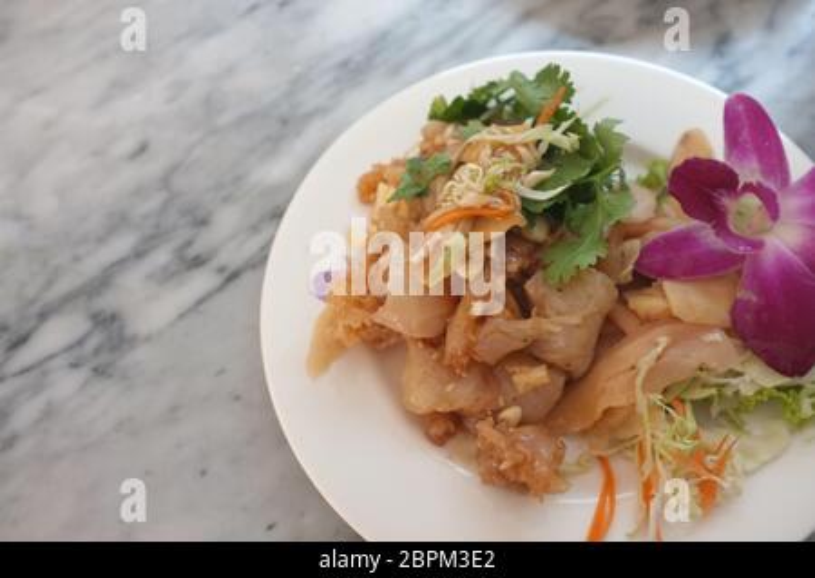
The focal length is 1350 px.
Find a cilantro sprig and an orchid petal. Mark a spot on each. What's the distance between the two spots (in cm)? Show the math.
Cilantro sprig: at (571, 169), depth ≈ 51.3 cm
Orchid petal: at (687, 254), depth ≈ 50.6 cm
Difference in the image plane ≈ 5.4 cm
Depth difference = 51.3 − 50.6 = 0.7 cm
Distance = √(difference in the image plane² + depth difference²) = √(5.4² + 0.7²) = 5.4 cm
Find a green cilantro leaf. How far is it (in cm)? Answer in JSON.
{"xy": [504, 98], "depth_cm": 54.6}
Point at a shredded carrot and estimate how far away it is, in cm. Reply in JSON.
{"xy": [468, 214], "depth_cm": 50.5}
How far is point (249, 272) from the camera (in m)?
0.601
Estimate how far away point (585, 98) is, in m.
0.558
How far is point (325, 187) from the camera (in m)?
0.556
